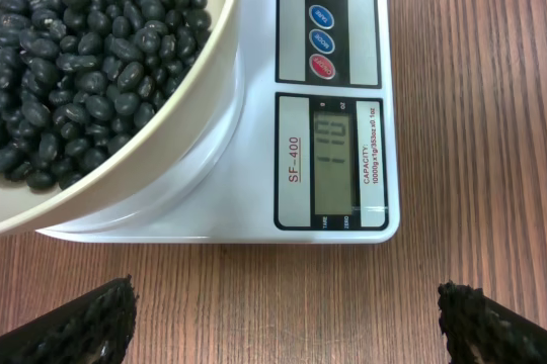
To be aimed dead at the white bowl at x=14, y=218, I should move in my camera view up.
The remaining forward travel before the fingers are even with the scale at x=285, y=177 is 72 millimeters.
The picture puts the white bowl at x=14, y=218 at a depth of 71 millimeters.
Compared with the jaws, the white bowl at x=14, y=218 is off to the left.
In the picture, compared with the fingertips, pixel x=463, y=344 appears lower.
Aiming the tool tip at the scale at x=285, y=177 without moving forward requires 4 millimeters left and 5 millimeters up.
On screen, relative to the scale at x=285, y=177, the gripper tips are lower.
